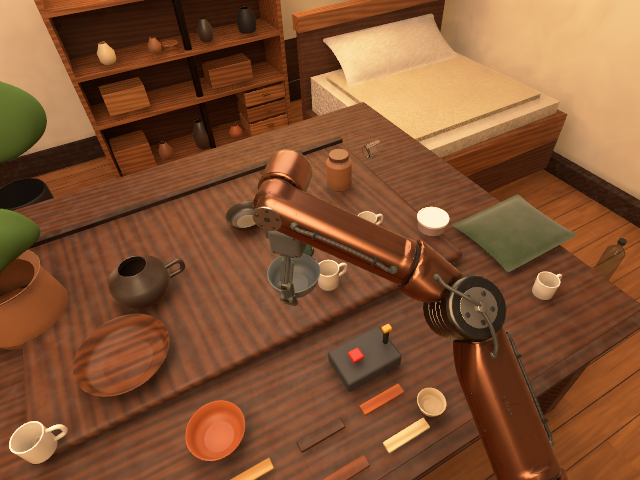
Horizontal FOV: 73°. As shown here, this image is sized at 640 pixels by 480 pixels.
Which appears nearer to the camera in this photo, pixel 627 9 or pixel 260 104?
pixel 627 9

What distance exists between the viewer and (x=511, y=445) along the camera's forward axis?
634 millimetres

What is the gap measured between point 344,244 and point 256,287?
0.823m

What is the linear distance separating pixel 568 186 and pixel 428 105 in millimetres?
1167

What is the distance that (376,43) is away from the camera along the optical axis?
9.776 feet

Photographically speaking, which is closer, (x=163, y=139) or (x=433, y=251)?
(x=433, y=251)

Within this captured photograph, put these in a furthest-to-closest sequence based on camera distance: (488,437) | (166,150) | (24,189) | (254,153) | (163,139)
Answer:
(163,139), (166,150), (24,189), (254,153), (488,437)

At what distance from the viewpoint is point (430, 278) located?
65.9 cm

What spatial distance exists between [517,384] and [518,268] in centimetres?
93.0

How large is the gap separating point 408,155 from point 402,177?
176 millimetres

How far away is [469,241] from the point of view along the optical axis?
158.9 centimetres

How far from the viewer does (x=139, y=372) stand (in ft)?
3.959

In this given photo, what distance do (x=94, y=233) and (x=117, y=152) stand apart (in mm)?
1629

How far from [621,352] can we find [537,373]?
1.191 metres

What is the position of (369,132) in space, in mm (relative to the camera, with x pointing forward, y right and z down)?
(2160, 249, -541)

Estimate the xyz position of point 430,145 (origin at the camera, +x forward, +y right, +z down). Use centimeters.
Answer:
(241.2, 62.1, -53.1)

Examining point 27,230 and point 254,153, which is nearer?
point 27,230

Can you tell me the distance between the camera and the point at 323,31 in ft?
9.714

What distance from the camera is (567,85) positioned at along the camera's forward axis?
109.53 inches

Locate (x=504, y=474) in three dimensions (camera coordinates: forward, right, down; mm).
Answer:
(644, 277, 352)

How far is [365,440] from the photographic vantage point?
110.1cm

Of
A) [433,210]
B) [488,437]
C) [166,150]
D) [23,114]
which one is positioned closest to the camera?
[488,437]

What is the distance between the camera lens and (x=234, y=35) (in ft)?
9.900
